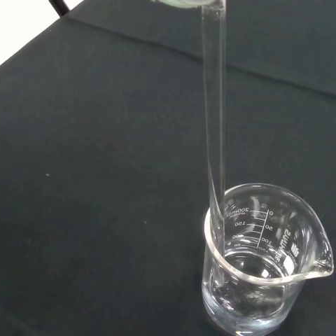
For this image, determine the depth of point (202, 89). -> About 47.9 cm.
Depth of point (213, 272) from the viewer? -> About 26.1 cm from the camera.
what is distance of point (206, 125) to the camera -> 43.4 cm or so.
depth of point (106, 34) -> Close to 55.3 cm.
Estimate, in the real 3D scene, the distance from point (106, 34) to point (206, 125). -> Roughly 21.4 cm.
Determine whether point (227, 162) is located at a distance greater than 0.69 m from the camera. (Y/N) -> N
